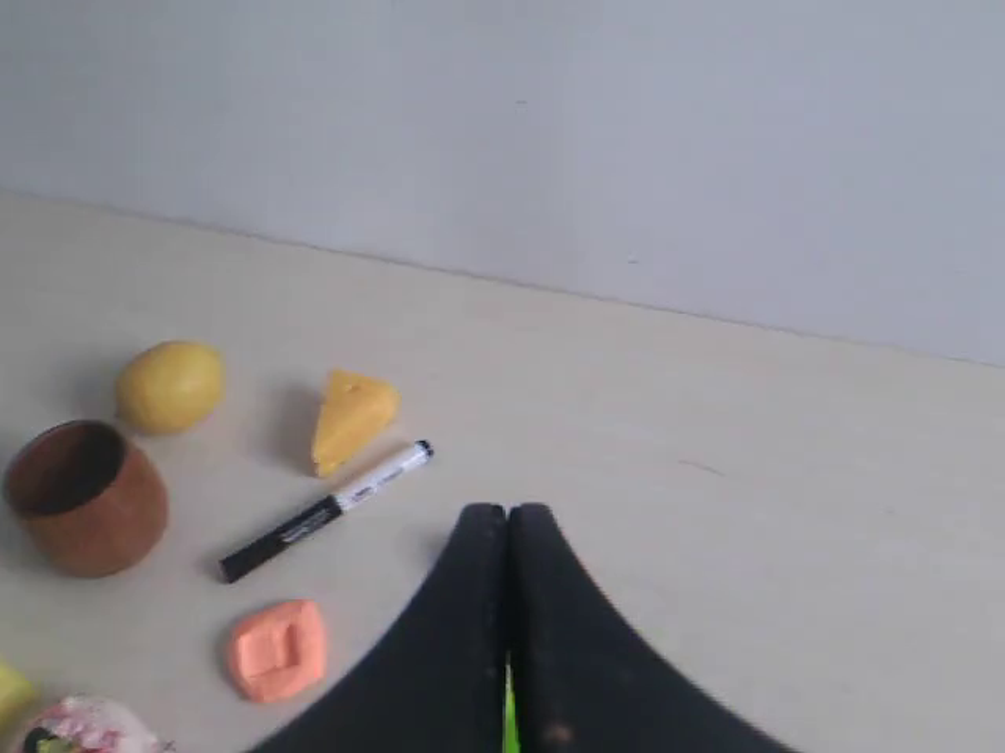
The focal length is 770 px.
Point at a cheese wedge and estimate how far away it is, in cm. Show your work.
Position in the image: (361, 403)
Opposite edges: (346, 460), (368, 376)
Span in pixels = √((368 - 346)² + (460 - 376)²) = 87 px
Physical span ≈ 5.9 cm
Depth = focal length × physical span / span in pixels = 770 × 5.9 / 87 = 52.2 cm
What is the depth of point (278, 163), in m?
0.618
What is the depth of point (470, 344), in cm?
60.1
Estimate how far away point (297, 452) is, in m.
0.535
